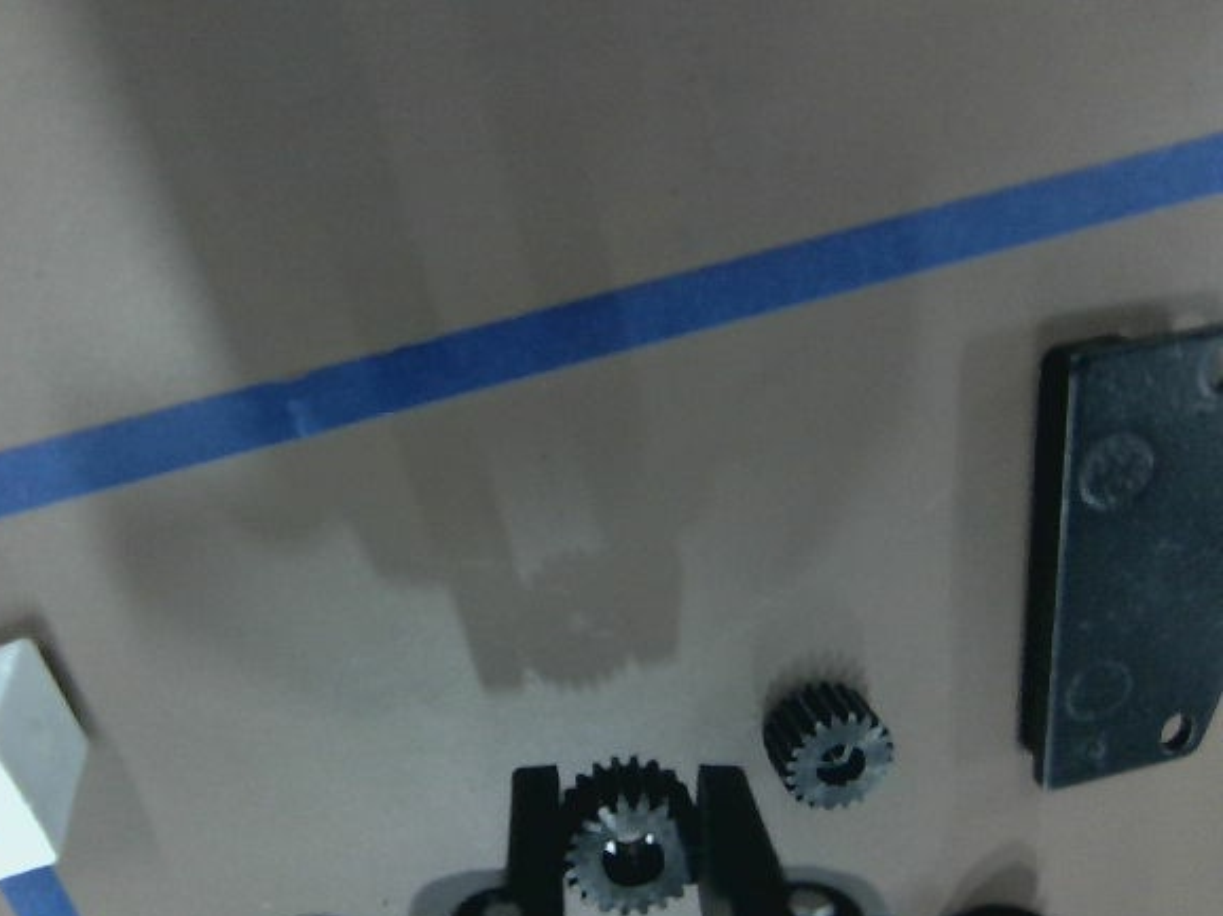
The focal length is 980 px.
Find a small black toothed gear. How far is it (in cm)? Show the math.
Location: (830, 747)
Edges: (794, 695), (862, 797)
Apparent span = √((862 − 794)² + (797 − 695)²) = 123 px
Physical span ≈ 2.3 cm
Distance = focal length × physical span / apparent span = 980 × 2.3 / 123 = 18.3 cm
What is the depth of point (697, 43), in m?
0.14
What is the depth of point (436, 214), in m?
0.14
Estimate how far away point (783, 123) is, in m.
0.15
